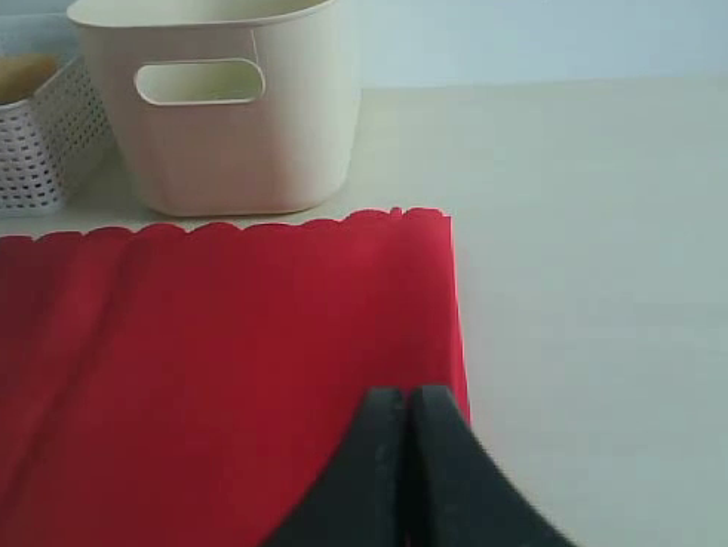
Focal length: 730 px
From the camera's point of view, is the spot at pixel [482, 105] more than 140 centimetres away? No
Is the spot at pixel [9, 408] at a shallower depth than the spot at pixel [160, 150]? Yes
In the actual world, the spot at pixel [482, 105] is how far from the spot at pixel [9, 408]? Somewhere around 44.2 centimetres.
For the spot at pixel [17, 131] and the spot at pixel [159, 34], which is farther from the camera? The spot at pixel [17, 131] is the more distant one.
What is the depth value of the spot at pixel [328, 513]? About 8.2 centimetres.
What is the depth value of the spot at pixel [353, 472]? The spot at pixel [353, 472] sits about 9.0 centimetres away.
